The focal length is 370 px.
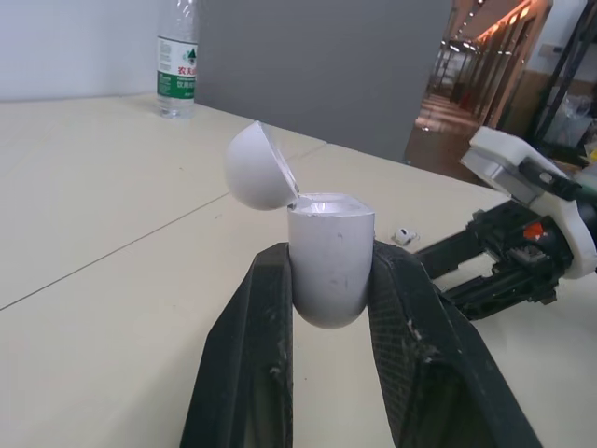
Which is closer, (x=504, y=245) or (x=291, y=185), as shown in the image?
(x=291, y=185)

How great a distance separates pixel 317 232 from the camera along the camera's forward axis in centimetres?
7.9

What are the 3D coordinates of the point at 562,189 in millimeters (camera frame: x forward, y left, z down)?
(185, -133, -17)

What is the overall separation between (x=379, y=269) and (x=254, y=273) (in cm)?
2.8

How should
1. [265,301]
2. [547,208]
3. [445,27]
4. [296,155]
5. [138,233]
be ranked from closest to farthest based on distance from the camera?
[265,301]
[547,208]
[138,233]
[296,155]
[445,27]

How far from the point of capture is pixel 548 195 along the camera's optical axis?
20.5 cm

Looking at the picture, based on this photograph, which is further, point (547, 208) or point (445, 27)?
point (445, 27)

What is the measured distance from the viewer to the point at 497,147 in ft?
0.654

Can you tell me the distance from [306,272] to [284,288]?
0.011 m

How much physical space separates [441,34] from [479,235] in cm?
78.4

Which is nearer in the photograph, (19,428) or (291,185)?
(291,185)

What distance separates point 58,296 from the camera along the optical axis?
0.734 ft

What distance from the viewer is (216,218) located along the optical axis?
1.128 ft

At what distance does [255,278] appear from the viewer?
0.076 m

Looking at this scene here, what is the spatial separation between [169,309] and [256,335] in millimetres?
188

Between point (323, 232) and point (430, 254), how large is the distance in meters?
0.207

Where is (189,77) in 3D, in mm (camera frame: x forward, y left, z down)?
(608, 184, -245)

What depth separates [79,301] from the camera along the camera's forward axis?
22.3cm

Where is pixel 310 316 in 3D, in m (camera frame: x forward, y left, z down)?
(0.086, -0.002, 0.022)

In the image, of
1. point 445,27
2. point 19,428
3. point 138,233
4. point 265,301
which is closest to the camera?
point 265,301

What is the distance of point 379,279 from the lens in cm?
8.0

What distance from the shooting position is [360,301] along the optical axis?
8.4 cm
